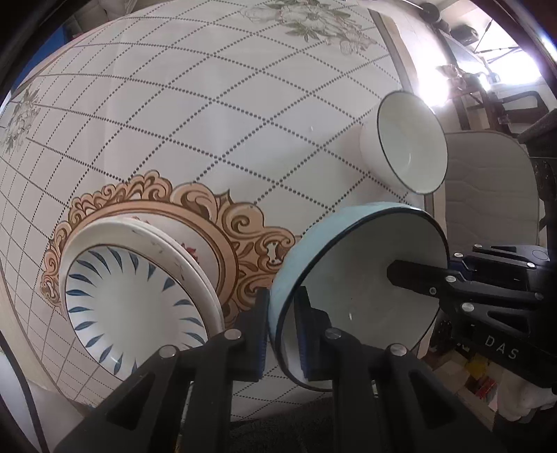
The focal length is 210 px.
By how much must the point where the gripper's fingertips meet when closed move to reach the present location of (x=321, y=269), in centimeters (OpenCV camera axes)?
(2.8, -1.2, 1.1)

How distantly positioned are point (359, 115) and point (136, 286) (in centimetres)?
32.1

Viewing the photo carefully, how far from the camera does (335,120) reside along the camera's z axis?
0.216 m

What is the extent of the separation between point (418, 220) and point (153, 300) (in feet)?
0.789

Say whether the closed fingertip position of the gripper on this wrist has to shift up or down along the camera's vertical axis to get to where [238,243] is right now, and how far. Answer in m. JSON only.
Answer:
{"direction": "up", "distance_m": 0.027}

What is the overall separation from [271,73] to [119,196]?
0.721ft

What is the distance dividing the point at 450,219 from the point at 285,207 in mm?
456

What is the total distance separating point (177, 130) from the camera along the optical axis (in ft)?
0.608

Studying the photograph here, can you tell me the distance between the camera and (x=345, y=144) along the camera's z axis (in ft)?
0.731

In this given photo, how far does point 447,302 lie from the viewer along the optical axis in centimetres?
9.3

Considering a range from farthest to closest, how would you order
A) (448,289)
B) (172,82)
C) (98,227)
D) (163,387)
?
1. (172,82)
2. (98,227)
3. (448,289)
4. (163,387)

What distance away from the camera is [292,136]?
21.1 centimetres

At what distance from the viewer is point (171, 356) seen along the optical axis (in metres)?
0.062

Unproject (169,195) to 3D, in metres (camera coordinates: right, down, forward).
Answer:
(-0.114, -0.043, 0.196)

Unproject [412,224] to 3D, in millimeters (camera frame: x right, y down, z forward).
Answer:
(81, -7, 114)

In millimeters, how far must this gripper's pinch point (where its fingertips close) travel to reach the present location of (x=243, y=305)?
115

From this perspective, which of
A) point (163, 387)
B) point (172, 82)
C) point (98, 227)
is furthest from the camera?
point (172, 82)

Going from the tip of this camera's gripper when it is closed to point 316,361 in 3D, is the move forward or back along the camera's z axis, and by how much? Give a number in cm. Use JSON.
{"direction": "back", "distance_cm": 6.1}

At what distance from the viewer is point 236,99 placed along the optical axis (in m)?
0.192

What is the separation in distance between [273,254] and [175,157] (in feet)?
0.484

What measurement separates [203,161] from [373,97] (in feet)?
0.752

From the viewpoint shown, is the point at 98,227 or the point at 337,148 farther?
the point at 337,148

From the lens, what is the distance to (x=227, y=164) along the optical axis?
203 mm

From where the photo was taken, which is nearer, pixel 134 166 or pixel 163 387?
pixel 163 387

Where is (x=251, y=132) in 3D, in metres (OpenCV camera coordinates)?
(-0.030, -0.108, 0.202)

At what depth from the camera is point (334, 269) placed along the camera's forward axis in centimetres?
14.3

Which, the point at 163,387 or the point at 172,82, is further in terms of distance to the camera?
the point at 172,82
